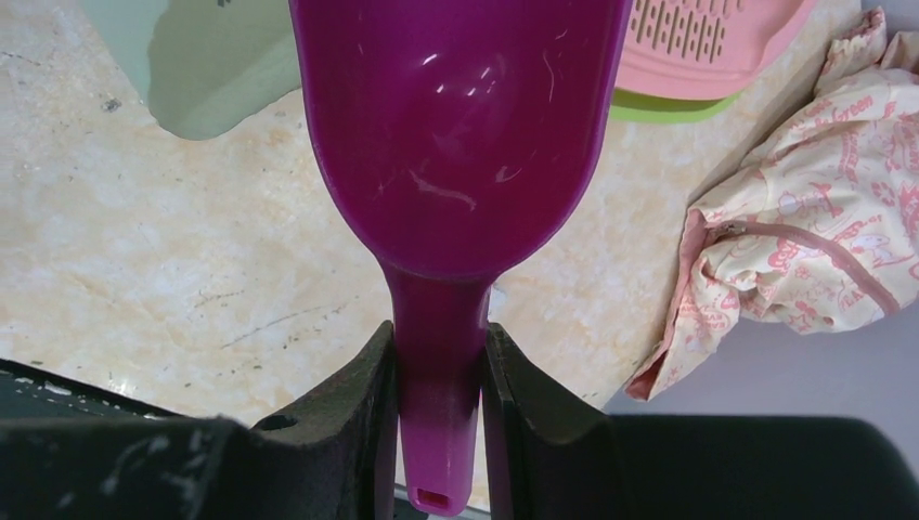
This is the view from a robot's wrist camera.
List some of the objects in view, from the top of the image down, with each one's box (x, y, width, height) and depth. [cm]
- pink plastic strainer: [616, 0, 200, 100], 27.0 cm
- pink floral cloth: [626, 9, 293, 391], 45.6 cm
- green plastic bowl: [610, 89, 129, 34], 29.7 cm

